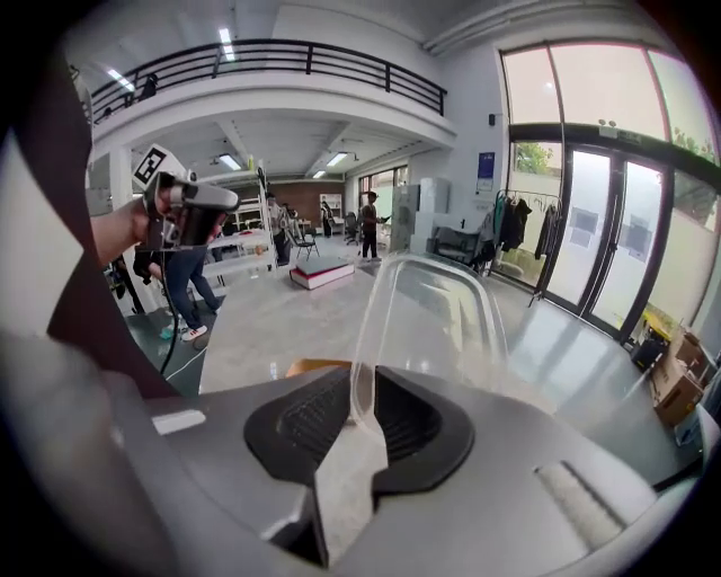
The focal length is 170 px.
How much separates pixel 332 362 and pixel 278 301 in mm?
394

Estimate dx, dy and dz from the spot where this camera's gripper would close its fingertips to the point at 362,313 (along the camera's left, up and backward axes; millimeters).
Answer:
(-1, -47, -441)

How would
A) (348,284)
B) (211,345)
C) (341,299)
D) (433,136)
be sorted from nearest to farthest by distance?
(211,345) → (341,299) → (348,284) → (433,136)

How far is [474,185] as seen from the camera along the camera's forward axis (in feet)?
7.875

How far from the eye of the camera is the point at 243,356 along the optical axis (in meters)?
0.361

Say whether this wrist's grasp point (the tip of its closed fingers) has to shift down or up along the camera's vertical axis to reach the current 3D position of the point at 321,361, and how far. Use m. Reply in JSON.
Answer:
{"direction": "down", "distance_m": 0.105}

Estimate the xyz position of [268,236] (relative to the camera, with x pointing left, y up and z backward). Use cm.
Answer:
(126.7, 62.8, -204.3)

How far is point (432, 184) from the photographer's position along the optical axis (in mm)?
2813

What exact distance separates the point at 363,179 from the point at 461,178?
3.409 meters

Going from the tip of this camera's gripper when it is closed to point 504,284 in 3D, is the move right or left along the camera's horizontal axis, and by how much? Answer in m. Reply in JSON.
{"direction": "right", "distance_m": 2.392}

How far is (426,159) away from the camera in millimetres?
3150

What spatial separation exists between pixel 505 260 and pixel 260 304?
353.7 cm

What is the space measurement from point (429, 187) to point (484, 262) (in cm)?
170.3

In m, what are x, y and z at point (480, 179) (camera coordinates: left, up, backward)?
(-1.969, 1.753, -2.277)

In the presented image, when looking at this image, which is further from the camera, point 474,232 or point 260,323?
point 474,232

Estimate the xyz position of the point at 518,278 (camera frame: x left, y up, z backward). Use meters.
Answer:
(-2.666, 0.075, -2.329)

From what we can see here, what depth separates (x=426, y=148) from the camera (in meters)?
2.927

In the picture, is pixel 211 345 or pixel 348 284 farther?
pixel 348 284

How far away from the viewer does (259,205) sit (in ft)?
5.979

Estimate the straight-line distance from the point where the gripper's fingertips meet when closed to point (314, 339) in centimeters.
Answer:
36.6

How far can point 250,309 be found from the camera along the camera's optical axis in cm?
54.7

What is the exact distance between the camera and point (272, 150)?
3.117 metres

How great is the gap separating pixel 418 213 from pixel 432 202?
0.364 meters

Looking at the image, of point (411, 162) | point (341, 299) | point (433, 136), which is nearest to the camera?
point (341, 299)

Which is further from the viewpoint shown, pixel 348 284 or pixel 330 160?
pixel 330 160

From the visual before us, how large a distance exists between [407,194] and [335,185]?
301.2 cm

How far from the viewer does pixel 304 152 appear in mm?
3636
